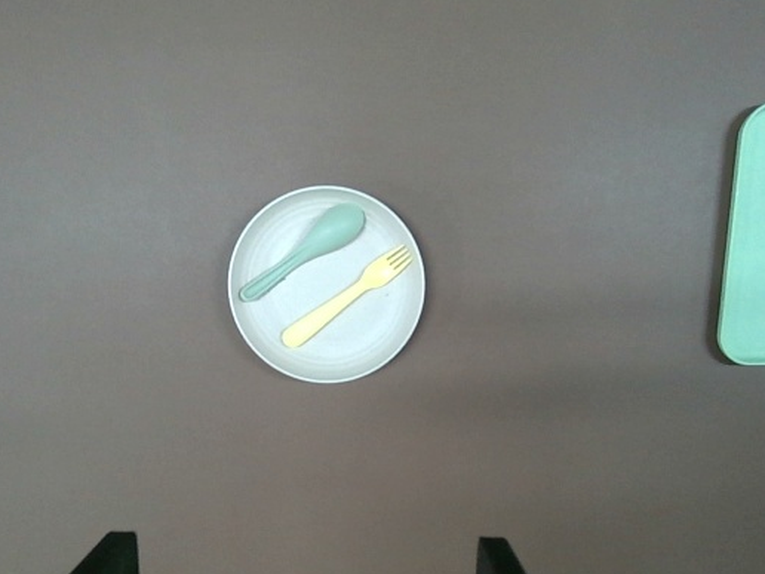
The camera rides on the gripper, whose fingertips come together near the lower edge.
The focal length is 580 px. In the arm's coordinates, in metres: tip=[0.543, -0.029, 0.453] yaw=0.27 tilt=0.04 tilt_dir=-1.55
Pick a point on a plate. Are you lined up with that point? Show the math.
Plate: pixel (372, 330)
Where the gripper would land: (340, 356)
Error right in the picture ≈ 0.034 m
Error up in the picture ≈ 0.027 m
Picture right, in the arm's axes = (cos(yaw), sin(yaw)) = (cos(0.27), sin(0.27)) = (0.964, 0.267)
Picture up, in the arm's axes = (-sin(yaw), cos(yaw)) = (-0.267, 0.964)
Move = error right · picture right + error up · picture up = 0.034 · (0.964, 0.267) + 0.027 · (-0.267, 0.964) = (0.026, 0.035) m
Goal = tip + move = (0.543, -0.029) + (0.026, 0.035) = (0.569, 0.006) m
Distance to move = √(0.026² + 0.035²) = 0.044 m
Lined up (within 0.02 m)? 0.044 ≥ 0.02, so no
